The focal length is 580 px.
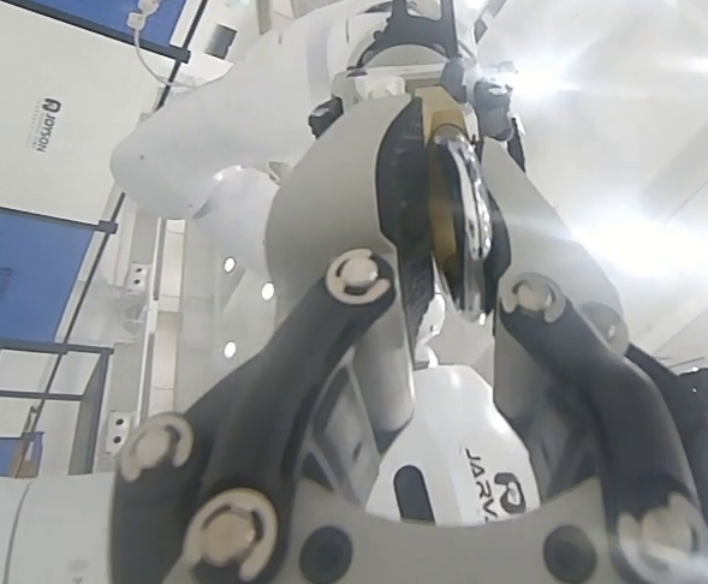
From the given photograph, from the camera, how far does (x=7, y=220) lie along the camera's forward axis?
13.209 feet

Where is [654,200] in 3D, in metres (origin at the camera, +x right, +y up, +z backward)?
(2.519, 0.719, -4.488)

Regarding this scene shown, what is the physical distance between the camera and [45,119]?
347.9 cm

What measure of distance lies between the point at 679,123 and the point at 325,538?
5.095 metres

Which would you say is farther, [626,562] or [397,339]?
[397,339]

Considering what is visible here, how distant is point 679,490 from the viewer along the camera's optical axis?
6.7 centimetres

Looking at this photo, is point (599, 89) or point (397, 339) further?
point (599, 89)

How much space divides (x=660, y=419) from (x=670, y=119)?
16.746 feet

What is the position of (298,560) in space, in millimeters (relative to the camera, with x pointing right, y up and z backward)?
(-6, -29, -72)

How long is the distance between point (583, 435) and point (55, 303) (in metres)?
5.141

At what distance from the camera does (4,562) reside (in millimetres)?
429

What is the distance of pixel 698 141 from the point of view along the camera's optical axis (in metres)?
4.122

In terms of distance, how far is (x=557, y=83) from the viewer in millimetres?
5043

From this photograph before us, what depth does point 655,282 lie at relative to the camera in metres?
4.610

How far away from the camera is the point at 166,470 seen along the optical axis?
8.1cm

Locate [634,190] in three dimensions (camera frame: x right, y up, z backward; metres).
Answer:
(2.388, 0.819, -4.587)

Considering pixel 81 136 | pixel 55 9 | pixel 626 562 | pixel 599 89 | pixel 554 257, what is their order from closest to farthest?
pixel 626 562 < pixel 554 257 < pixel 55 9 < pixel 81 136 < pixel 599 89

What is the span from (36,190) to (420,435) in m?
4.009

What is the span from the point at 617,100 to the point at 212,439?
5.326 metres

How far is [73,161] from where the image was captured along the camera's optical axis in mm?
3746

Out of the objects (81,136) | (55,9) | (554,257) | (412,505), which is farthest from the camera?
(81,136)

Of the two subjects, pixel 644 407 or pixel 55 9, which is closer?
pixel 644 407

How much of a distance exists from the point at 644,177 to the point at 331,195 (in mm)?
5114
